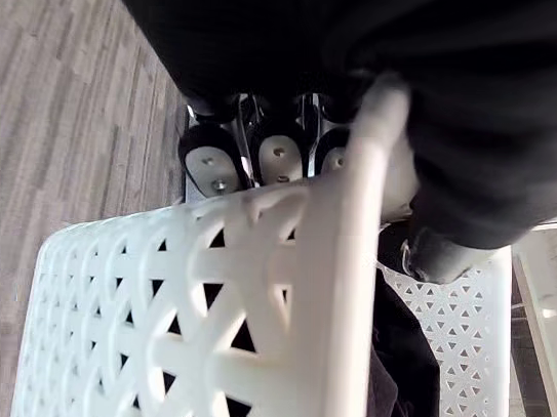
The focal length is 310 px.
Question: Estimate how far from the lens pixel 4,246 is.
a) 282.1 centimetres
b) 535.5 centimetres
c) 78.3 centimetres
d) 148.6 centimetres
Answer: c)

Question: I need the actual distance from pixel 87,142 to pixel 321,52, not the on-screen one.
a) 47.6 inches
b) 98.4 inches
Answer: a)

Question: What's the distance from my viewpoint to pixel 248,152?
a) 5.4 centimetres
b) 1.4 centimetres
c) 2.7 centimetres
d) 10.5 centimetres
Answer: d)

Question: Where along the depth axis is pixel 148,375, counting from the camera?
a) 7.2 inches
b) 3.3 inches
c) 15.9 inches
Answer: b)

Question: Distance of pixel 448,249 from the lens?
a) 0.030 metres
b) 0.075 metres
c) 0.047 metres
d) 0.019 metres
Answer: b)

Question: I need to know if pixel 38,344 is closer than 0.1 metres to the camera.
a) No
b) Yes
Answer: a)

